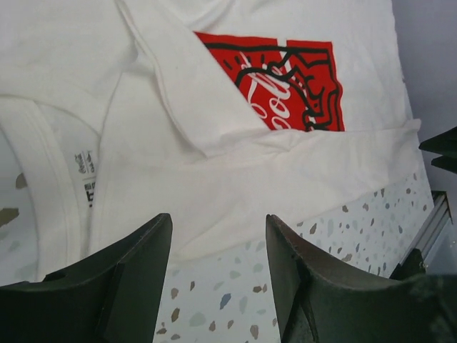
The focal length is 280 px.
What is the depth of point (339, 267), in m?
0.080
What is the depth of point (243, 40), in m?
0.331
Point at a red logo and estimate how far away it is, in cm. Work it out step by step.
Pixel: (288, 82)
Endpoints: (267, 125), (273, 38)
Span in pixels = sqrt((273 - 267)^2 + (125 - 38)^2) = 87 px
Actual span ≈ 11.3 cm
Distance = focal length * actual span / span in pixels = 280 * 11.3 / 87 = 36.4 cm
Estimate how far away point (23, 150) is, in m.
0.211
